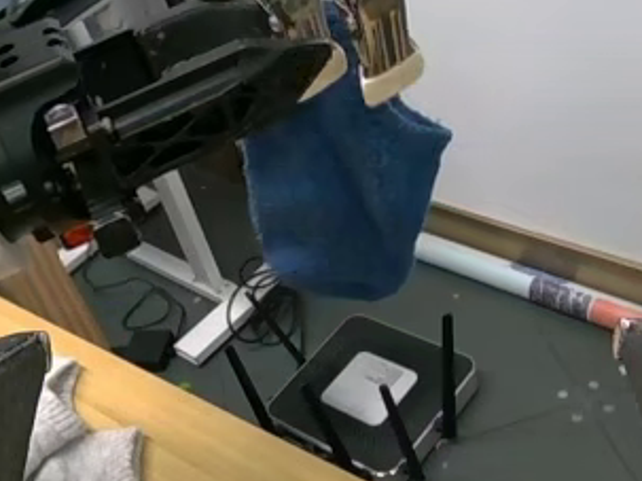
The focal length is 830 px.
Question: What's the distance to the spot at pixel 111,189 from the camera position? [centimetres] Roughly is fine. Tell me briefly.
Answer: Close to 24 centimetres.

Question: For the log: distance between the spot at pixel 373,126 and the spot at pixel 221,471? [centimetres] Roughly is fine. Tell me briefly.
Answer: approx 18 centimetres

Question: Is the spot at pixel 195,96 farther from the camera than the spot at pixel 373,126?
Answer: No.

Question: Is the spot at pixel 183,111 less than 10 centimetres out from the lens?
Answer: No.

Question: Which sits in front relative to the camera, the spot at pixel 221,471 or the spot at pixel 414,189? Answer in a sentence.
Answer: I'd say the spot at pixel 414,189.

Question: The spot at pixel 90,395 — depth? [centimetres] Roughly is fine. Answer in a sentence.
Answer: It's about 44 centimetres away.

Question: Roughly how far is the spot at pixel 90,395 from the spot at pixel 195,96 in the actual scene? [centimetres] Roughly is fine. Tell me briefly.
Answer: Approximately 26 centimetres.

